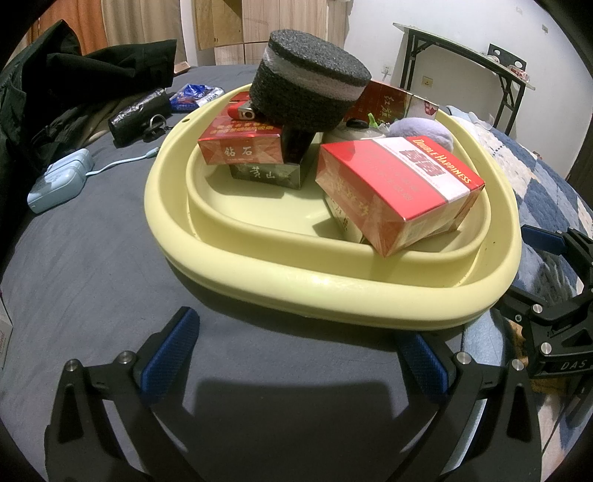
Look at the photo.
[request] Give me the depth of the black pouch near (x=136, y=114). Measure in cm. Leave out the unit.
[reply] 18.2
[request] How far is the black foam cylinder near (x=311, y=92) from where the picture was taken in cm? Leave out the unit.
[reply] 8.9
[request] Distance between the point at (x=278, y=283) and the red Double Happiness box near (x=400, y=189) please
Measure in cm. Leave out the unit.
[reply] 5.5
[request] Distance, the black pouch near (x=136, y=114) to the point at (x=271, y=167) in cm? Leave out the unit.
[reply] 19.9
[request] Range to the point at (x=155, y=207) in cm? Leave out the unit.
[reply] 9.0
[request] Q: distance between the black foam cylinder near (x=311, y=92) and the point at (x=300, y=49) in cm? Leave out the unit.
[reply] 2.4
[request] The red Double Happiness box near (x=400, y=189) vs the red carton near (x=241, y=144), which is nearer the lens?
[reply] red Double Happiness box
[request] Compare the depth of the pale yellow basin near (x=325, y=289) and the point at (x=159, y=288). Which is farther?
[reply] point at (x=159, y=288)
